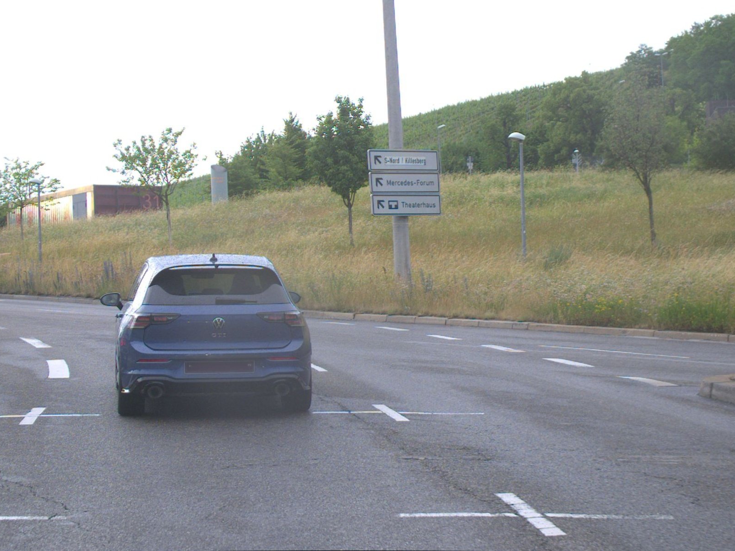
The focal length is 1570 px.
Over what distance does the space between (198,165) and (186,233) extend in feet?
10.2

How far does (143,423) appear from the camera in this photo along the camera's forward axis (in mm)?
13269

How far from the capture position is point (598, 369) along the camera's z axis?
19.9m

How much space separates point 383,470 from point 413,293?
78.3 feet

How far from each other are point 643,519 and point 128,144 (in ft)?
187

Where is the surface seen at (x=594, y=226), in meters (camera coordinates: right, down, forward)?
(7.61, -1.65, 53.06)

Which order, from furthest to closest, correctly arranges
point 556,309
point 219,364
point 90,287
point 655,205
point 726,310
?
point 655,205
point 90,287
point 556,309
point 726,310
point 219,364

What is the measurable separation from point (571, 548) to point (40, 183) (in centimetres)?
6923

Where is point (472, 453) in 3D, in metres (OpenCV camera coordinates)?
(0.77, 1.30, 11.62)

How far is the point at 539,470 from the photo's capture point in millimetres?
10797

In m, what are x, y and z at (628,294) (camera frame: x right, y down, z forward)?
(4.74, 0.34, 28.65)

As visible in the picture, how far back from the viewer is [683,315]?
26.9 metres

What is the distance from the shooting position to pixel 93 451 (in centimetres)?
1217

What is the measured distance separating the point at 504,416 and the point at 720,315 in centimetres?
1295

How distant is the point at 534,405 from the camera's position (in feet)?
49.5

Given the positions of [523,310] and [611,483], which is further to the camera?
[523,310]

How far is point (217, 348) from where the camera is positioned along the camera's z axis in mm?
13110

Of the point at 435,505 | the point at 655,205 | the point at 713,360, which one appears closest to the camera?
the point at 435,505

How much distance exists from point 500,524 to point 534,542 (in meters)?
0.59

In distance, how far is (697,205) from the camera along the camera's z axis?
186 ft

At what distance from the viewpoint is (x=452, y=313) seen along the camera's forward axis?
32.2 metres

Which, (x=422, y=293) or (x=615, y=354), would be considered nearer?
(x=615, y=354)

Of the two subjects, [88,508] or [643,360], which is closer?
[88,508]
